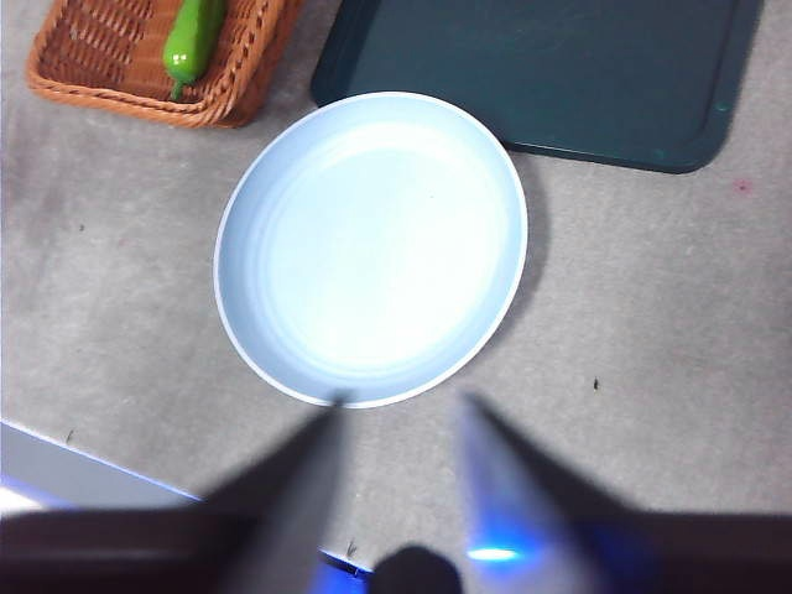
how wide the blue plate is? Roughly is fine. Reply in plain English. It measures about 20 cm.
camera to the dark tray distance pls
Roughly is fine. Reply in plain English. About 35 cm.
